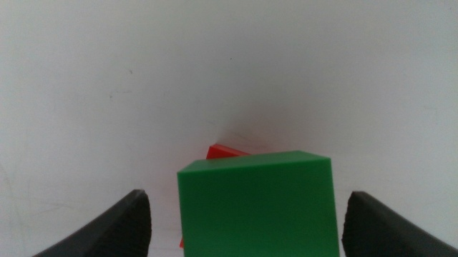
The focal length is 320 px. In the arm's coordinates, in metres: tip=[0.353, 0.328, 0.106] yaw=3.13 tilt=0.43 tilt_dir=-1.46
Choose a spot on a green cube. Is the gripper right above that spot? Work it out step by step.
Green cube: pixel (258, 207)
Where the gripper would land: (247, 214)
Offset right in the picture ~ 0.004 m
Offset up in the picture ~ 0.004 m
Picture right, in the arm's axes = (cos(yaw), sin(yaw)) = (cos(3.13), sin(3.13)) = (-1.000, 0.012)
Picture up, in the arm's axes = (-sin(yaw), cos(yaw)) = (-0.012, -1.000)
Move = offset right * picture right + offset up * picture up = 0.004 * (-1.000, 0.012) + 0.004 * (-0.012, -1.000) = (-0.004, -0.004) m
Target = tip + move = (0.353, 0.328) + (-0.004, -0.004) = (0.349, 0.324) m
Length of the move = sqrt((-0.004)**2 + (-0.004)**2) = 0.006 m
Lined up (within 0.02 m)? 0.006 < 0.02, so yes
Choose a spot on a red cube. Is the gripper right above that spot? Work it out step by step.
Red cube: pixel (228, 151)
Where the gripper would land: (247, 214)
Offset right in the picture ~ -0.011 m
Offset up in the picture ~ 0.023 m
Picture right, in the arm's axes = (cos(yaw), sin(yaw)) = (cos(3.13), sin(3.13)) = (-1.000, 0.012)
Picture up, in the arm's axes = (-sin(yaw), cos(yaw)) = (-0.012, -1.000)
Move = offset right * picture right + offset up * picture up = -0.011 * (-1.000, 0.012) + 0.023 * (-0.012, -1.000) = (0.011, -0.023) m
Target = tip + move = (0.353, 0.328) + (0.011, -0.023) = (0.364, 0.305) m
Length of the move = sqrt(0.011**2 + (-0.023)**2) = 0.025 m
Lined up (within 0.02 m)? 0.025 >= 0.02, so no
